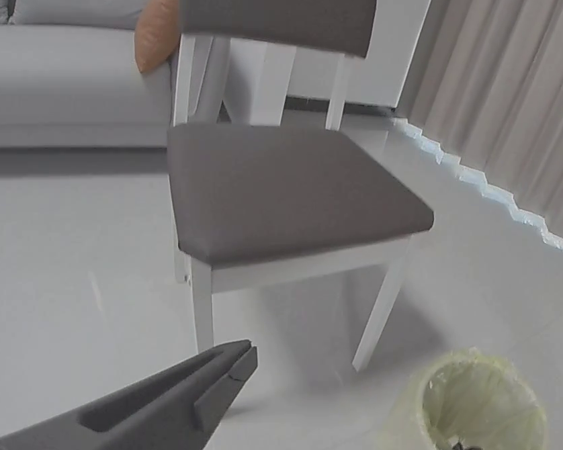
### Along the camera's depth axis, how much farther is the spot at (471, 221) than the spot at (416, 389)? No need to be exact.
Roughly 89 centimetres farther from the camera.

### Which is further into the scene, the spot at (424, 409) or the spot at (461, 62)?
The more distant is the spot at (461, 62).

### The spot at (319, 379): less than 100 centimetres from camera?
Yep.

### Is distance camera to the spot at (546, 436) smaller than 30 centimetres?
Nope.

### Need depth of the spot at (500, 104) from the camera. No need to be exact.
That's 150 centimetres.

